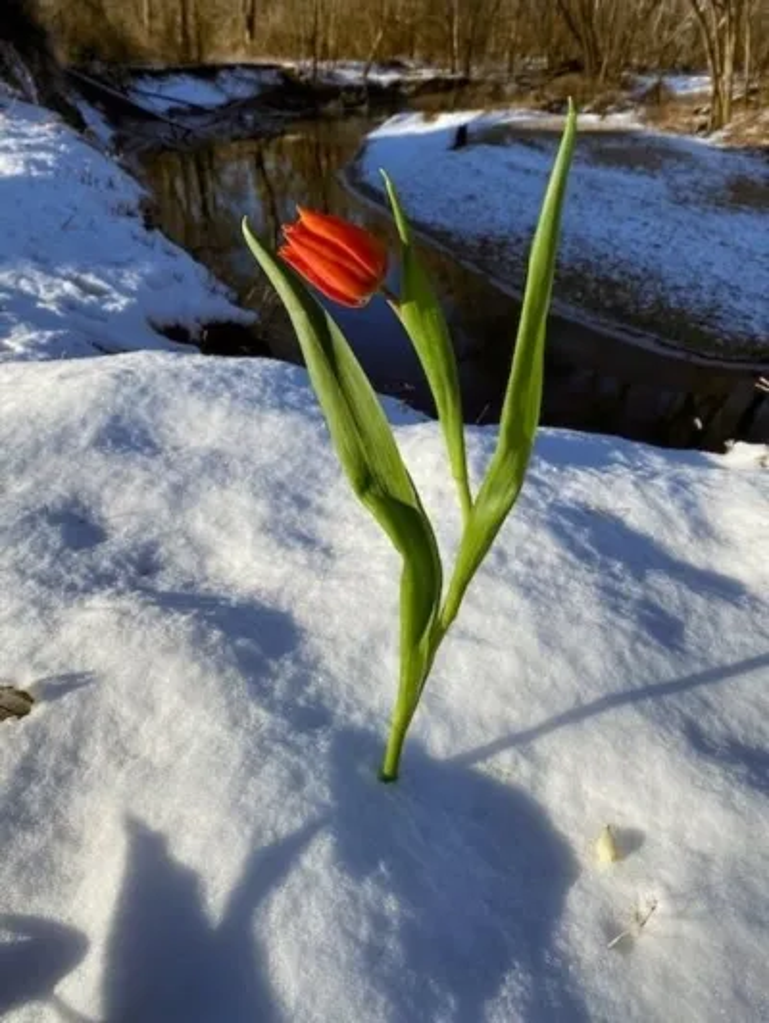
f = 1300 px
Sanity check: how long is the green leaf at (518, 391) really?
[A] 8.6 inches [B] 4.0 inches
A
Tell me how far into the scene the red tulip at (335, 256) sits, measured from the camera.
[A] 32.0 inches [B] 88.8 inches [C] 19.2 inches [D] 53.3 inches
C
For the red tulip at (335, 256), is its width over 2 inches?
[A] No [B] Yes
A
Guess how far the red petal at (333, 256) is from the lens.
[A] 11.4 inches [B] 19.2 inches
B
